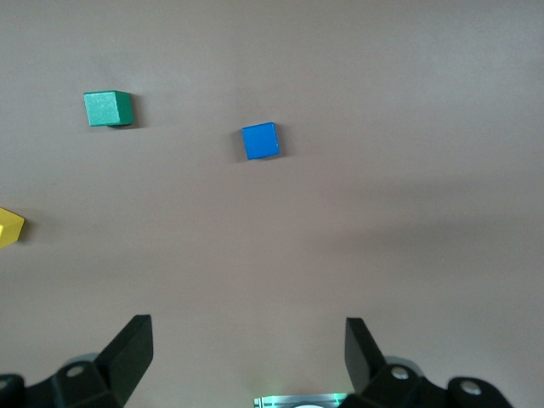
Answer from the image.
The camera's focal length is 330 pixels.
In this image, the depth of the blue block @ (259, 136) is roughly nineteen inches.
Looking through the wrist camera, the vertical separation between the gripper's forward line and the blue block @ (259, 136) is five inches up.
